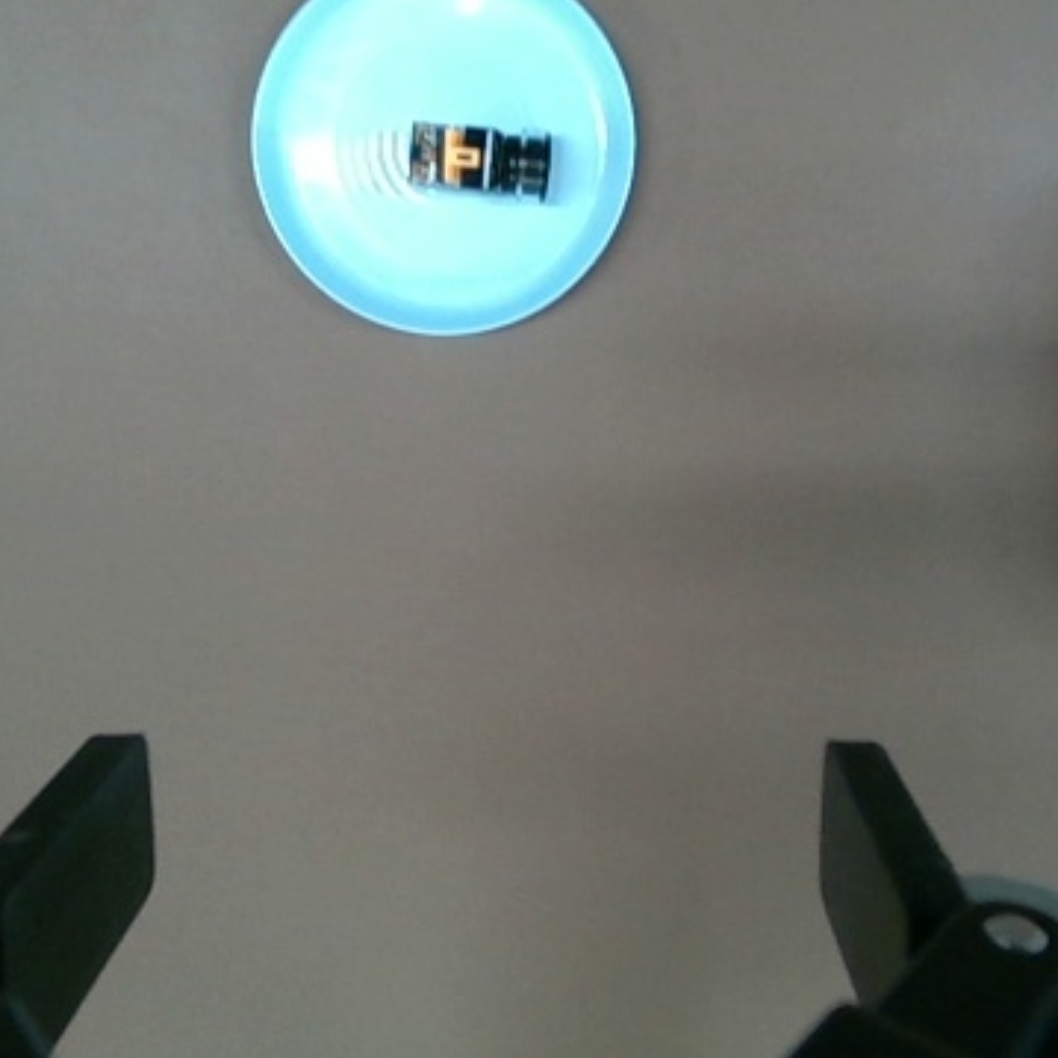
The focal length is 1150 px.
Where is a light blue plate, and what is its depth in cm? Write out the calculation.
Location: (425, 33)
Edge pixels: (254, 139), (635, 139)
Size in pixels = 635 - 254 = 381 px
Actual size ≈ 18.5 cm
Depth = focal length · actual size / size in pixels = 1150 · 18.5 / 381 = 55.8 cm
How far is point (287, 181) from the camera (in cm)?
56.0
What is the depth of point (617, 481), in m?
0.592
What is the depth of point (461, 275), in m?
0.574
